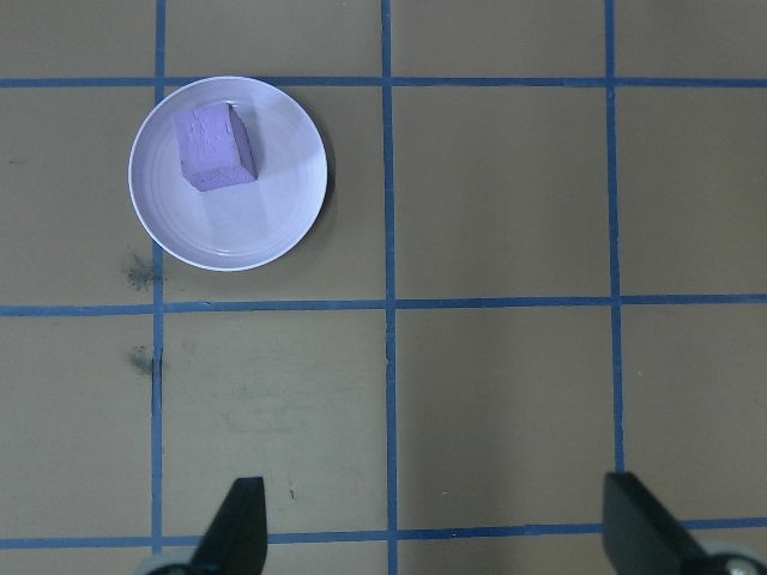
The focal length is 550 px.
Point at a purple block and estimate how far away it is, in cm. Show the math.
Position in the image: (211, 137)
Edges: (205, 107), (221, 186)
Size in the image = √((221 - 205)² + (186 - 107)²) = 81 px
True size ≈ 7.6 cm
Distance = focal length · true size / size in the image = 550 · 7.6 / 81 = 51.6 cm
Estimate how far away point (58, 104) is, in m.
0.582
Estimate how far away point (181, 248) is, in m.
0.561
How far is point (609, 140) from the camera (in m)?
0.601
